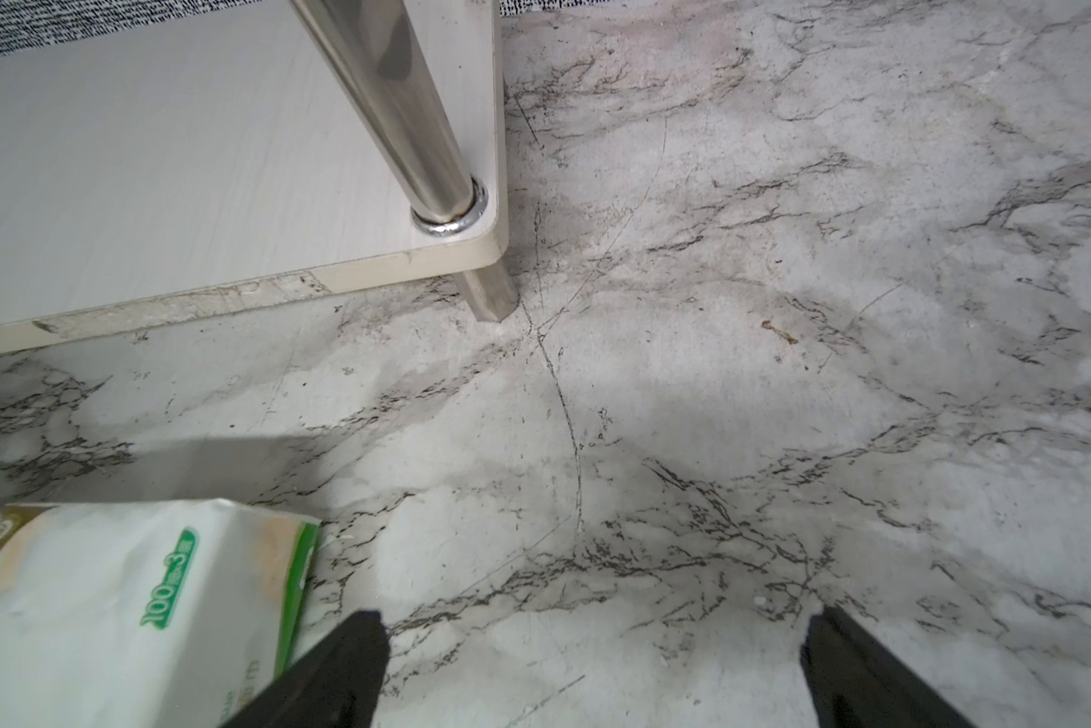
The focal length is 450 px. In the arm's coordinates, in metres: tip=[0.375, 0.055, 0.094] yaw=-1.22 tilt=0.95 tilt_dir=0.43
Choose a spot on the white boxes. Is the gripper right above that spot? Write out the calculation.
White boxes: pixel (113, 620)
Spot straight below the gripper: (619, 638)
Error right in the image ≈ -0.152 m
Error up in the image ≈ 0.001 m
Image right, in the arm's axes = (cos(yaw), sin(yaw)) = (cos(-1.22), sin(-1.22)) = (0.344, -0.939)
Image up, in the arm's axes = (-sin(yaw), cos(yaw)) = (0.939, 0.344)
Move = error right · image right + error up · image up = -0.152 · (0.344, -0.939) + 0.001 · (0.939, 0.344) = (-0.051, 0.143) m
Target = tip + move = (0.375, 0.055) + (-0.051, 0.143) = (0.324, 0.198) m
Length of the move = √((-0.051)² + 0.143²) = 0.152 m
Lined up (within 0.02 m)? 0.152 ≥ 0.02, so no
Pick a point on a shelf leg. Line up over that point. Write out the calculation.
Shelf leg: pixel (450, 206)
Spot straight below the gripper: (619, 638)
Error right in the image ≈ -0.057 m
Error up in the image ≈ 0.133 m
Image right, in the arm's axes = (cos(yaw), sin(yaw)) = (cos(-1.22), sin(-1.22)) = (0.344, -0.939)
Image up, in the arm's axes = (-sin(yaw), cos(yaw)) = (0.939, 0.344)
Move = error right · image right + error up · image up = -0.057 · (0.344, -0.939) + 0.133 · (0.939, 0.344) = (0.105, 0.099) m
Target = tip + move = (0.375, 0.055) + (0.105, 0.099) = (0.480, 0.154) m
Length of the move = √(0.105² + 0.099²) = 0.144 m
Already lined up (within 0.02 m)? 0.144 ≥ 0.02, so no
